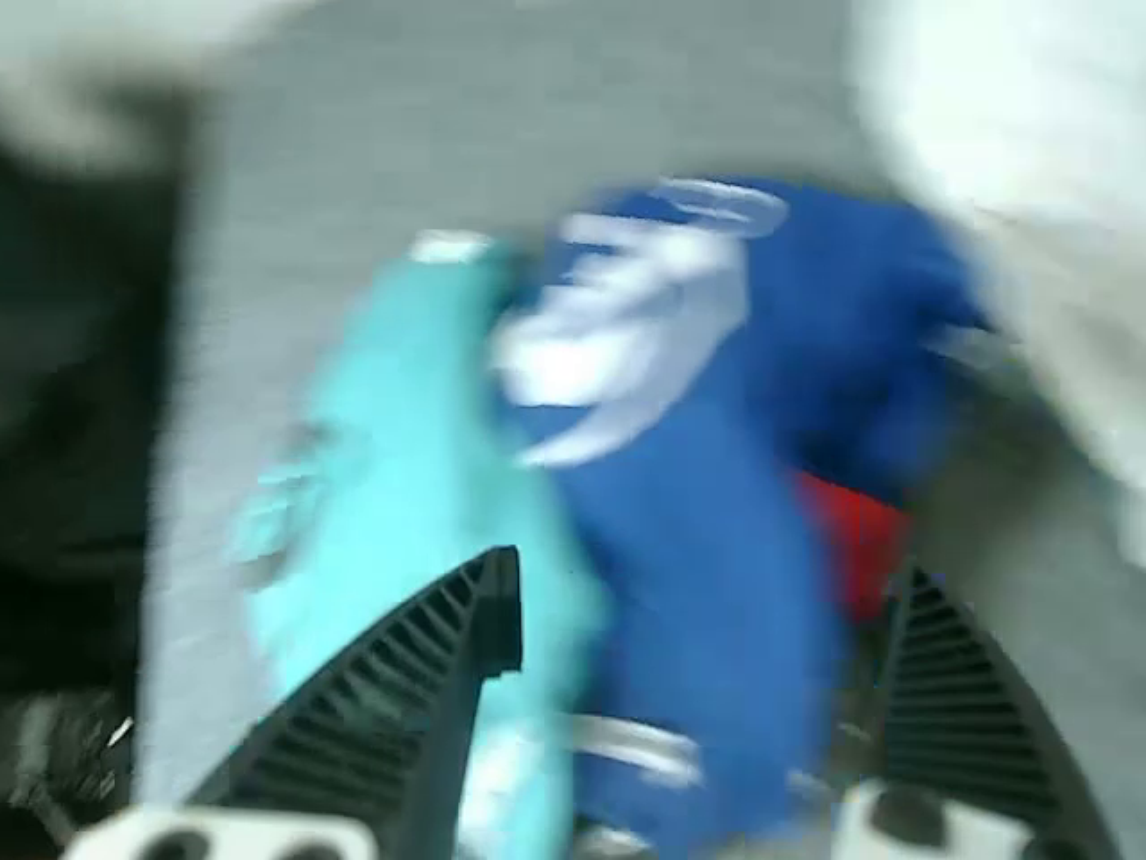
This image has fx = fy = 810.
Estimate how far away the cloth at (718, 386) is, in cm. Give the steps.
Actual span ~ 16.9 cm
Edges: (592, 714), (797, 186)
Span in the image = sqrt((797 - 592)**2 + (714 - 186)**2) = 566 px
Depth = focal length * actual span / span in the image = 810 * 16.9 / 566 = 24.2 cm
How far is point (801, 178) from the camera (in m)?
0.289
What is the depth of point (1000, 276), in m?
0.256
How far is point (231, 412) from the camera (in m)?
0.403
